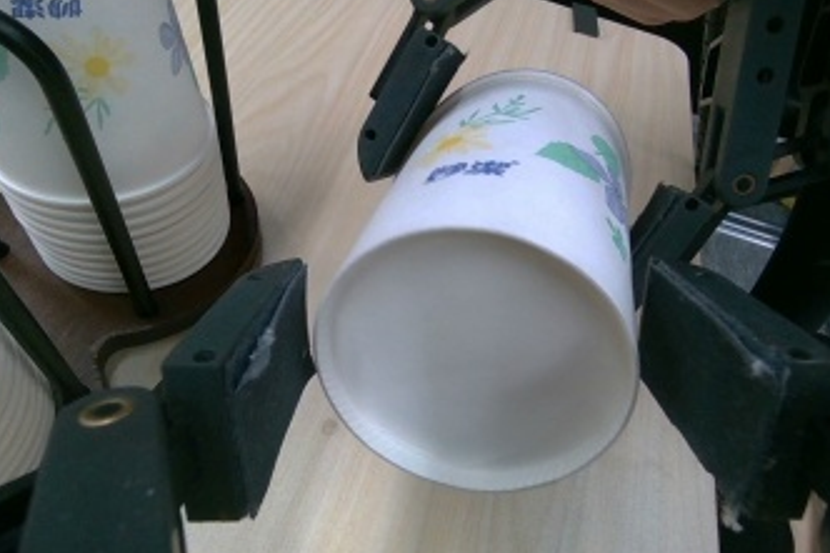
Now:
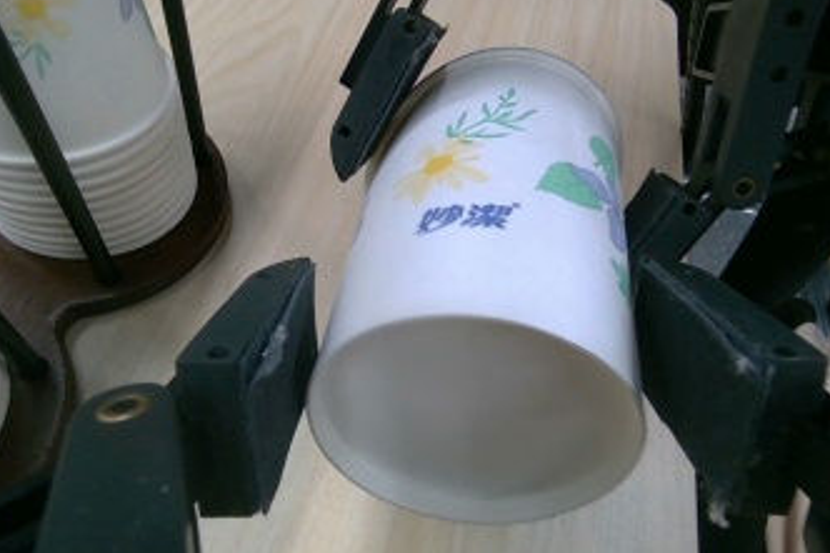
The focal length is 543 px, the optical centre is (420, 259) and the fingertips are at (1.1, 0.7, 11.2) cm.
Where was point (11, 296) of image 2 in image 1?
[57, 327]
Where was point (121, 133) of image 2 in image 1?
[166, 176]
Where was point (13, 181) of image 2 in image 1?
[67, 220]
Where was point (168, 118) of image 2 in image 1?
[208, 162]
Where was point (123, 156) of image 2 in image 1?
[167, 196]
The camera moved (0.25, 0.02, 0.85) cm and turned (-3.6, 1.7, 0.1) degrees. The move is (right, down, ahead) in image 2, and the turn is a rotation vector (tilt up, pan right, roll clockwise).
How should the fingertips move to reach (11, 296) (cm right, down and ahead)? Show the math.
In image 1: (57, 327)
Lens distortion: small
Corrected for the turn = (57, 327) rotated by (3.6, -1.7, -0.1) degrees = (36, 294)
Disparity in x = 36 - 11 = 25 px
Pixels from centre = 36 - 420 = -384 px
Depth = (focal length · move right - pixels from centre · move ahead) / disparity = (543 · 0.25 - (-384) · 0.85) / 25 = (135.75 - (-326.4)) / 25 = 462.15 / 25 = 18.5 cm
Right of the camera ≈ -14.1 cm
Down from the camera ≈ 1.3 cm
Offset = (right, down, depth) - fingertips = (-14.1, 1.3, 18.5) - (1.1, 0.7, 11.2) = (-15.2, 0.6, 7.3) cm
Between the fingers? no
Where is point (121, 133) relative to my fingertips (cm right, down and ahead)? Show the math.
In image 1: (166, 176)
Lens distortion: small
Corrected for the turn = (166, 176) rotated by (3.6, -1.7, -0.1) degrees = (143, 140)
Disparity in x = 143 - 121 = 22 px
Pixels from centre = 143 - 420 = -277 px
Depth = (focal length · move right - pixels from centre · move ahead) / disparity = (543 · 0.25 - (-277) · 0.85) / 22 = (135.75 - (-235.45)) / 22 = 371.2 / 22 = 16.9 cm
Right of the camera = (x - centre x) · depth / focal length = (121 - 420) · 16.9 / 543 = -9.3 cm
Down from the camera = (y - centre y) · depth / focal length = (133 - 259) · 16.9 / 543 = -3.9 cm
Offset = (right, down, depth) - fingertips = (-9.3, -3.9, 16.9) - (1.1, 0.7, 11.2) = (-10.4, -4.6, 5.7) cm
Between the fingers? no
